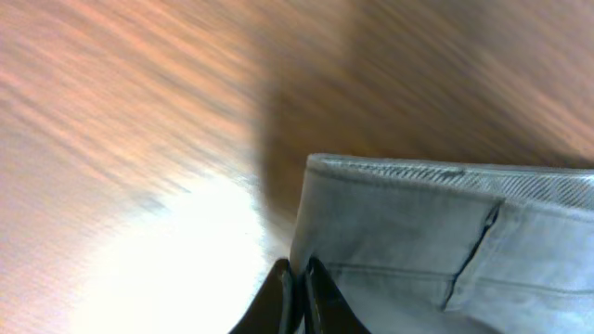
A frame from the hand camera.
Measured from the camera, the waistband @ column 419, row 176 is 14.0 cm away.
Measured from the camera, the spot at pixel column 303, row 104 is 13.8 cm away.
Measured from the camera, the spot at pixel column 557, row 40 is 14.0 cm away.
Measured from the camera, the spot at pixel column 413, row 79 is 13.9 cm away.
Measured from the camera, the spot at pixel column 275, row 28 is 13.3 cm away.
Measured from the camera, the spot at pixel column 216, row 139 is 13.8 cm away.
